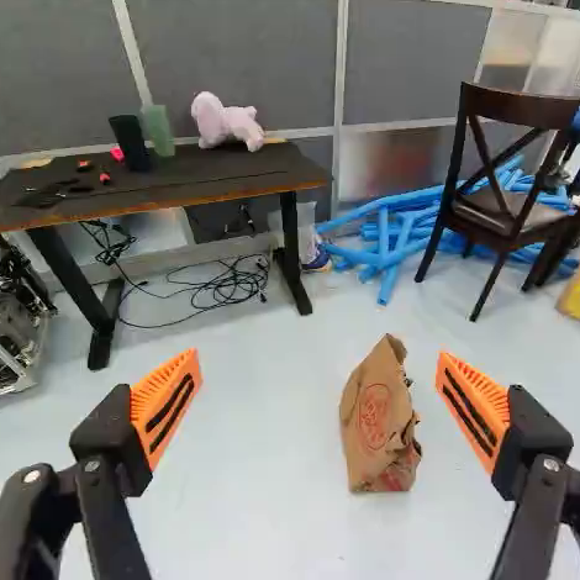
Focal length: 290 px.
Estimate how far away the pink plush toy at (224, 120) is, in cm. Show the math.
True span ≈ 26.3 cm
Opposite edges: (194, 119), (258, 123)
Apparent span = sqrt((258 - 194)^2 + (123 - 119)^2) = 64 px
Distance from the camera = focal length * true span / apparent span = 290 * 26.3 / 64 = 119.2 cm
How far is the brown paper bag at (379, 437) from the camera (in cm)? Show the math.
True span ≈ 40.8 cm
Opposite edges: (371, 350), (385, 489)
Apparent span = sqrt((385 - 371)^2 + (489 - 350)^2) = 140 px
Distance from the camera = focal length * true span / apparent span = 290 * 40.8 / 140 = 84.5 cm
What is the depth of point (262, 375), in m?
1.173
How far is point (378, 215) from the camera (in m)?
1.911
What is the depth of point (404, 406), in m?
0.772
